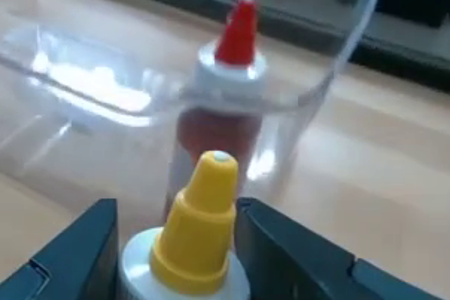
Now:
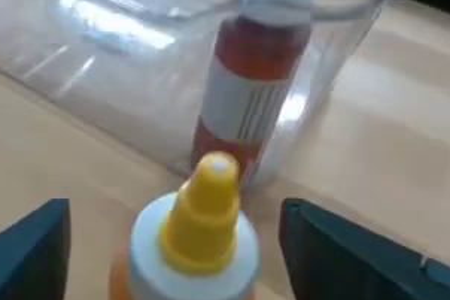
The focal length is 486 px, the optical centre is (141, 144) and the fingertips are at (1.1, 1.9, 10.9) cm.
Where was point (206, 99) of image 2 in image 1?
[171, 179]
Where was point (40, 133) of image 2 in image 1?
[12, 215]
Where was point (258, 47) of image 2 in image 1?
[215, 134]
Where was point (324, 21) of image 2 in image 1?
[272, 111]
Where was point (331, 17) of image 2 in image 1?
[278, 108]
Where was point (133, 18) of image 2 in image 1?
[98, 105]
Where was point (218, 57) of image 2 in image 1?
[180, 143]
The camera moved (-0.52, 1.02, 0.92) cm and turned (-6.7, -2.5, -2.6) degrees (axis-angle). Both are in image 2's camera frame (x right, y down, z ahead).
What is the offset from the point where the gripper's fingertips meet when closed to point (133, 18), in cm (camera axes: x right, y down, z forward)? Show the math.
In image 1: (98, 105)
Lens distortion: small
Corrected for the turn = (98, 105) rotated by (6.7, 2.5, 2.6) degrees = (122, 46)
Shift in y = 46 − 18 = 28 px
Pixels from centre = 46 − 144 = -98 px
Depth = (focal length × move down − pixels from centre × move ahead) ÷ shift = (486 × 1.02 − (-98) × 0.92) ÷ 28 = (495.72 − (-90.16)) ÷ 28 = 585.88 ÷ 28 = 20.9 cm
Right of the camera = (x − centre x) × depth ÷ focal length = (133 − 141) × 20.9 ÷ 486 = -0.3 cm
Down from the camera = (y − centre y) × depth ÷ focal length = (18 − 144) × 20.9 ÷ 486 = -5.4 cm
Offset = (right, down, depth) − fingertips = (-0.3, -5.4, 20.9) − (1.1, 1.9, 10.9) = (-1.4, -7.3, 10.0) cm
Between the fingers? no
